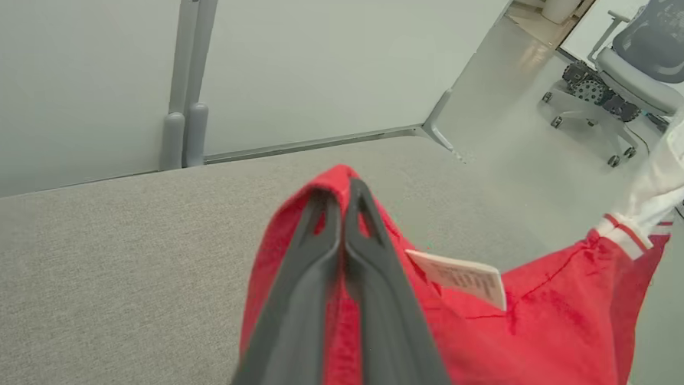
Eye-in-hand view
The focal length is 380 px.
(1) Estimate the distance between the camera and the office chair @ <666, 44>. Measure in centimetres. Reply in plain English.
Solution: I'd estimate 185.3 cm.
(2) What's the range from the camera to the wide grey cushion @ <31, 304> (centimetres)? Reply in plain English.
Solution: I'd say 28.3 cm.
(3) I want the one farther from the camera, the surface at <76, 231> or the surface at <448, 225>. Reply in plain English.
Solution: The surface at <448, 225> is further.
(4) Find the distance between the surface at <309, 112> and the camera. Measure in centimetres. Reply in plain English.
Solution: I'd estimate 91.9 cm.
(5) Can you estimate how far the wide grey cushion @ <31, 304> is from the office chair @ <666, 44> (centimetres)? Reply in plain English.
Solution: Around 260.3 cm, point to point.
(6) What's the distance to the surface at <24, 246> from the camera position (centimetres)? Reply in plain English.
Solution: Close to 31.1 cm.
